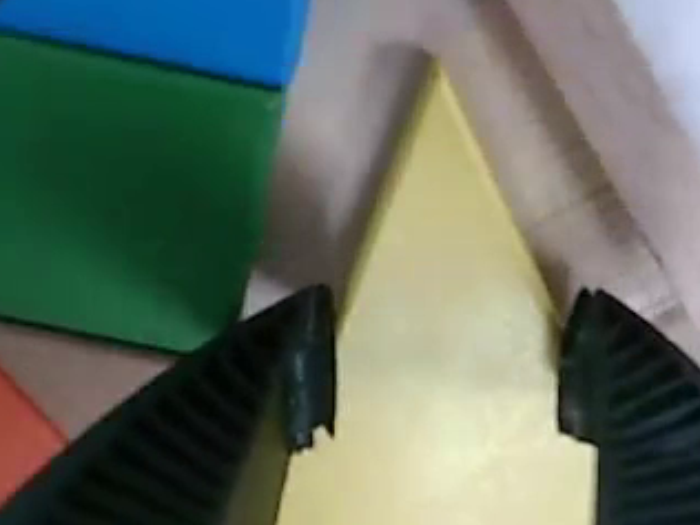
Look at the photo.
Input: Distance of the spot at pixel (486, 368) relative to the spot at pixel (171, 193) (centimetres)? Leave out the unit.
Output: 4.4
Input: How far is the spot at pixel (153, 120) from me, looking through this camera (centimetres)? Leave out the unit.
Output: 10.7
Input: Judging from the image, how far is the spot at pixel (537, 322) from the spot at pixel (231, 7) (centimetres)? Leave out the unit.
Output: 5.2
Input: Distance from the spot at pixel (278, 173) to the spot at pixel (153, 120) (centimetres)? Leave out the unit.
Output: 1.6
